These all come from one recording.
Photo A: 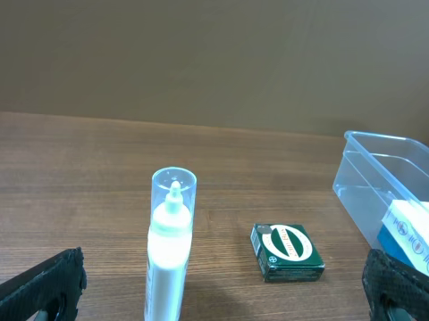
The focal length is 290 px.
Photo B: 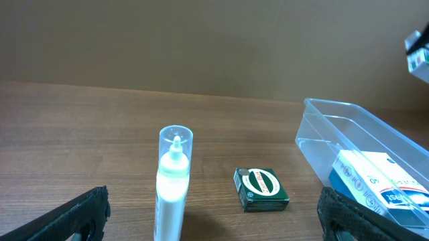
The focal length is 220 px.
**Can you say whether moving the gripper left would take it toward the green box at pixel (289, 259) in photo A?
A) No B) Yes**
A

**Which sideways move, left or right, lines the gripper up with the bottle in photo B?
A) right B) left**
B

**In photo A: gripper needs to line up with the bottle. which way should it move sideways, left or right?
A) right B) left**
B

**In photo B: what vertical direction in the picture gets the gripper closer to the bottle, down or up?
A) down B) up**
A

